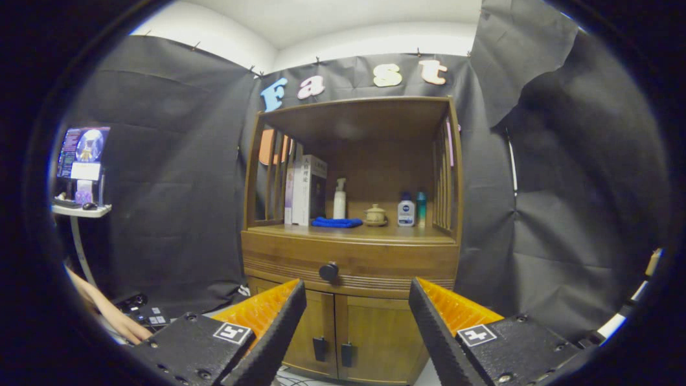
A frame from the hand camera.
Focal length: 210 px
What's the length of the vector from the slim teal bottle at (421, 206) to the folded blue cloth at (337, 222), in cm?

31.7 centimetres

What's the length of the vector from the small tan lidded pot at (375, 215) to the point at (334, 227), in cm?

16.1 centimetres

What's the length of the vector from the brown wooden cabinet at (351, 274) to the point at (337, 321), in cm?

16.6 centimetres

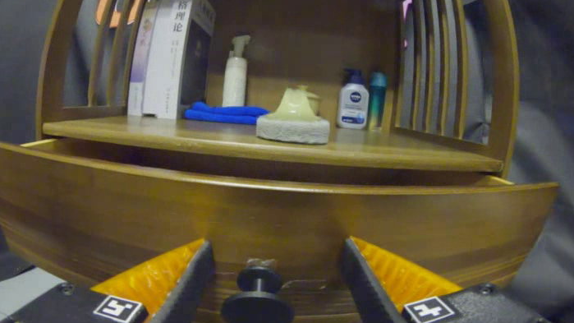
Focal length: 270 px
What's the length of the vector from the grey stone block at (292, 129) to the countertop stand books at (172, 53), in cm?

29.0 centimetres

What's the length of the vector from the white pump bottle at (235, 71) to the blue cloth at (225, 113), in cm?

14.4 centimetres

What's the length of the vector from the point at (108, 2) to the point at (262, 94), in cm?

38.6 centimetres

